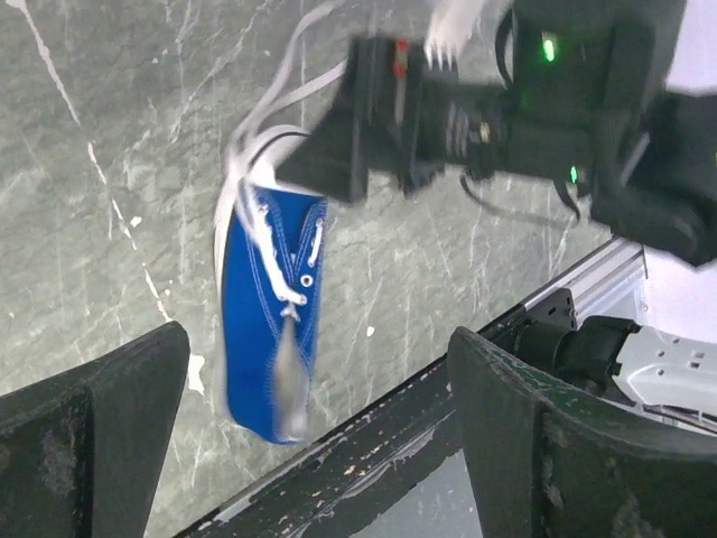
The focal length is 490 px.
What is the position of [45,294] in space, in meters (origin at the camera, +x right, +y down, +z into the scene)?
(-0.223, 0.018, 0.331)

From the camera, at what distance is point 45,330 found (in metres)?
0.333

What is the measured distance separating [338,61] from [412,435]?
1.290ft

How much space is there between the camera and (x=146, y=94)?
0.356 meters

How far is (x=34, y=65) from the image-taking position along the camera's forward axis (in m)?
0.315

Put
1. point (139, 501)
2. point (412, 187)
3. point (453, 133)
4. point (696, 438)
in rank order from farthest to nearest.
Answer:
point (412, 187), point (453, 133), point (139, 501), point (696, 438)

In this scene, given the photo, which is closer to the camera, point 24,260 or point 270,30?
point 24,260

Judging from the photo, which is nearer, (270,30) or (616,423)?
(616,423)

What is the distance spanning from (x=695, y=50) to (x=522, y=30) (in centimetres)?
50.1

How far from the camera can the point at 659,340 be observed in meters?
0.469

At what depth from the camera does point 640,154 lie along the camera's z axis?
0.846 feet

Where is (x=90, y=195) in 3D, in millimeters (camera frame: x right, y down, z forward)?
(-196, -53, 342)

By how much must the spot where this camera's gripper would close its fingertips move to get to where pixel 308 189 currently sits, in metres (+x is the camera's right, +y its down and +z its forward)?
(-0.022, -0.073, 0.188)

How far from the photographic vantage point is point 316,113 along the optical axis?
1.426 ft

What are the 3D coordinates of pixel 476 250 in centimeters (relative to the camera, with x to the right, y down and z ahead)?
(13.5, -2.1, 56.3)

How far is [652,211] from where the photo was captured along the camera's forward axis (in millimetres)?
262

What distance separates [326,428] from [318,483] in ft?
0.183

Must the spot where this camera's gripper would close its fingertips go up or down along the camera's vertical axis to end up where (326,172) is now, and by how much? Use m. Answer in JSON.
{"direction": "up", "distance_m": 0.083}

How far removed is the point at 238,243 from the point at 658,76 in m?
0.284

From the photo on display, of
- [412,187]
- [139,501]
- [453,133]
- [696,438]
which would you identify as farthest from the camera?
[412,187]

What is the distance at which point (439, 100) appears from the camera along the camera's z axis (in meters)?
0.301

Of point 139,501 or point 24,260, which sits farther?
point 24,260

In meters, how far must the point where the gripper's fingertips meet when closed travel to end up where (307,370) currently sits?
0.285

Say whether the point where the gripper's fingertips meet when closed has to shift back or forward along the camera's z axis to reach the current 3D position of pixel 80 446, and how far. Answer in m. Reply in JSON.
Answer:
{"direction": "back", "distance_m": 0.066}

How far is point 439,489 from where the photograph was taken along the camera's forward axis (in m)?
0.563

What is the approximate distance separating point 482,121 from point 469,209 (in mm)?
260

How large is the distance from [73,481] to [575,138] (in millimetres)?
275
